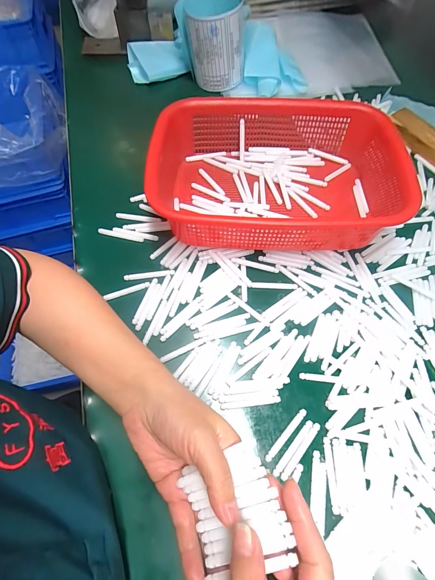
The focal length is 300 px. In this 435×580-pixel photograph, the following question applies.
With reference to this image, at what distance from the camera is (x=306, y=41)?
58.2cm

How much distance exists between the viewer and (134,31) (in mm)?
552

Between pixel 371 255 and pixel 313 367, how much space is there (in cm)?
16.4

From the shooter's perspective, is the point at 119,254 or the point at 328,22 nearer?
the point at 119,254

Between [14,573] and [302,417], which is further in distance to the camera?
[302,417]

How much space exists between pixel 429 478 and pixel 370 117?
1.304 ft

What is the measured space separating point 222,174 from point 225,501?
1.220 feet

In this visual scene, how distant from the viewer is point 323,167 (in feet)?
1.358

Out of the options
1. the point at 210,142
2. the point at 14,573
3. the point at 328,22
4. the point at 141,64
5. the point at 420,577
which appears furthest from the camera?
the point at 328,22

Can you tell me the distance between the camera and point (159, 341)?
1.034 feet

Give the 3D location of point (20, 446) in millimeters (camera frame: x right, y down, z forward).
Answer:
(-124, 99, 185)

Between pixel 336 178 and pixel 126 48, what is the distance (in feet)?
1.381

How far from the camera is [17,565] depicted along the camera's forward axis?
154 mm

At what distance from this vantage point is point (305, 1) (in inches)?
23.76

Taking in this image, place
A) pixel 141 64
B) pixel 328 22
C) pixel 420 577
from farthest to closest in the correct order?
pixel 328 22 → pixel 141 64 → pixel 420 577

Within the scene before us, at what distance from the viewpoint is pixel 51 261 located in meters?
0.307

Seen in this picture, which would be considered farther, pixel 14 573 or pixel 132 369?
pixel 132 369

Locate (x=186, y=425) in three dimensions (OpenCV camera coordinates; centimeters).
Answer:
(-2.1, 9.3, 20.1)

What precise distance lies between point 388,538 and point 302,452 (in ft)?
0.289

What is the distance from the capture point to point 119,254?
36.9 centimetres

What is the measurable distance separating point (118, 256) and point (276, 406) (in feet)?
0.824

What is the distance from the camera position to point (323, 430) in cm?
27.7

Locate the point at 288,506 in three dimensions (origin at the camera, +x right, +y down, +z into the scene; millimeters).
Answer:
(45, 138, 184)
